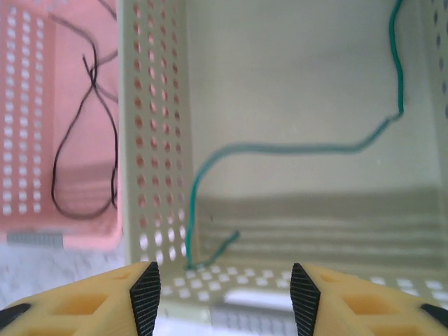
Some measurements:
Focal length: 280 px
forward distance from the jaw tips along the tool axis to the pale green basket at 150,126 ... 14.6 centimeters
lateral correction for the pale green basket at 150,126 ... Left
